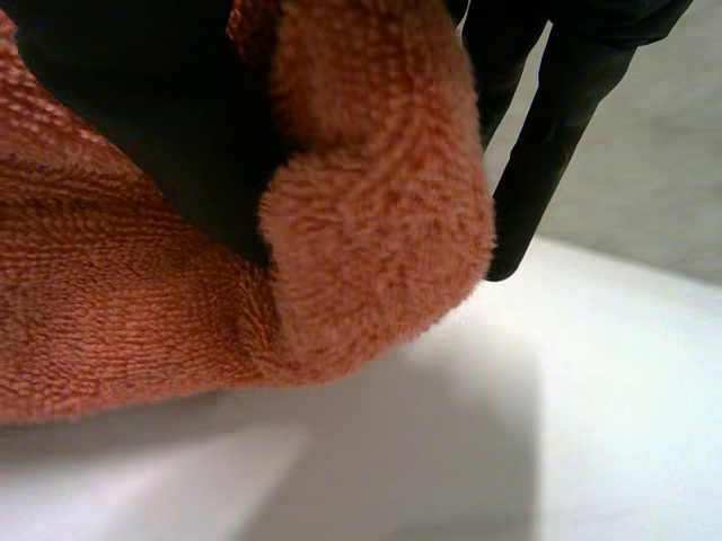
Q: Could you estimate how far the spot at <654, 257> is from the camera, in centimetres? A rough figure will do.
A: roughly 52 centimetres
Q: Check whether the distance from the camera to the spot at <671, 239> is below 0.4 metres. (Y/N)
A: N
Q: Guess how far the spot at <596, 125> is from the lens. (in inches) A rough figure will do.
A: roughly 20 inches
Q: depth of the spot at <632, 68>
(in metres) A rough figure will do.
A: roughly 0.49 metres
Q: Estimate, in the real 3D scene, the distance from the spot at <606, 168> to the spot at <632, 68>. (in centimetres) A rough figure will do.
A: roughly 11 centimetres
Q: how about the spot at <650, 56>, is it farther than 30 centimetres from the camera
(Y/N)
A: Y
